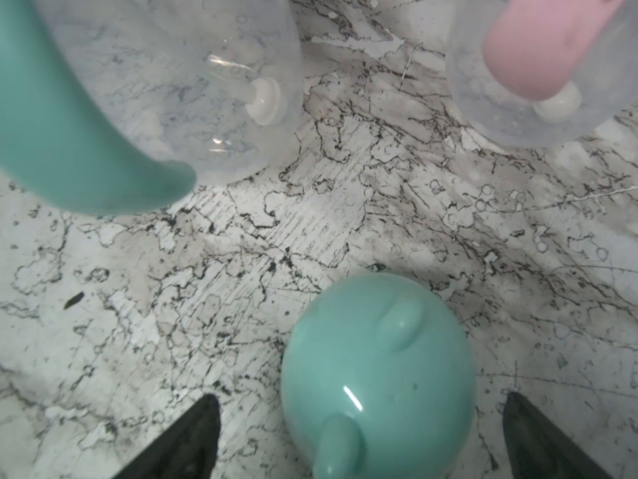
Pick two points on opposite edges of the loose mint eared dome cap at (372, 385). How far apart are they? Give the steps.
Actual span ≈ 5.8 cm
Opposite edges: (280, 382), (475, 389)
Span in pixels = √((475 - 280)² + (389 - 382)²) = 195 px
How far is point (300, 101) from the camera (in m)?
0.152
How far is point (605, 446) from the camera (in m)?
0.128
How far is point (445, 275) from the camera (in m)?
0.139
